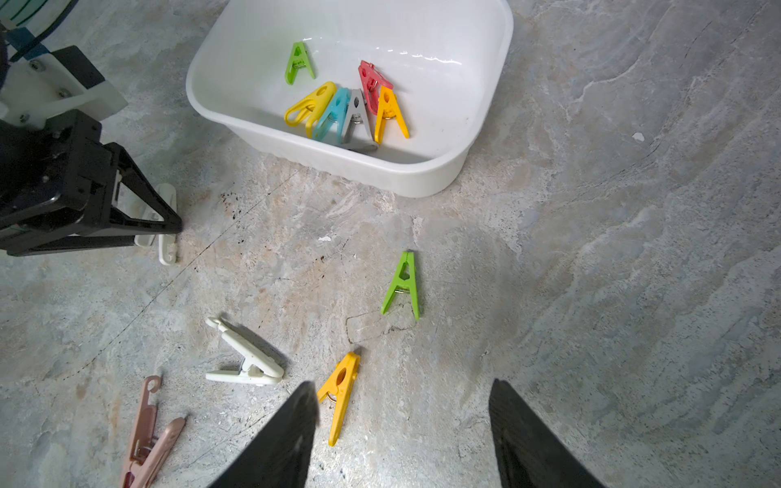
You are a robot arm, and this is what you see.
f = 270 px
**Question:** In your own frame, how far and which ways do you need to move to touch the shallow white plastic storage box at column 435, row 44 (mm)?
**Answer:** It needs 33mm to the right, 127mm up and 250mm forward.

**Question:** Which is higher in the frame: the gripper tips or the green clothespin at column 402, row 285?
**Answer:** In the frame, the green clothespin at column 402, row 285 appears higher than the gripper tips.

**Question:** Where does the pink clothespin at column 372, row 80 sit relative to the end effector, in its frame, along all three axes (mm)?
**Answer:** 26mm to the left, 99mm up and 238mm forward to get there.

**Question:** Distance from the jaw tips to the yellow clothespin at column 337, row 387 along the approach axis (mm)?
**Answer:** 67mm along the approach axis.

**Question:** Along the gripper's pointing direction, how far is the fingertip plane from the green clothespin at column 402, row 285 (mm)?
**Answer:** About 112mm along the axis.

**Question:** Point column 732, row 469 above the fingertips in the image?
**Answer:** No.

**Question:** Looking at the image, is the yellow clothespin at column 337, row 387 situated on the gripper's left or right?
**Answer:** Hmm, left.

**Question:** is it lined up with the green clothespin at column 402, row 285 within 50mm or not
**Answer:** yes

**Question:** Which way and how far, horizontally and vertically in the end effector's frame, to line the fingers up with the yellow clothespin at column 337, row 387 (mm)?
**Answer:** The alignment correction needed for the yellow clothespin at column 337, row 387 in gripper coordinates is 43mm to the left and 85mm down.

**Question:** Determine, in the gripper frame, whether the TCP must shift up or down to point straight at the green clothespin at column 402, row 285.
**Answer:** In the end effector's frame, pointing straight at the green clothespin at column 402, row 285 requires the gripper to move down.

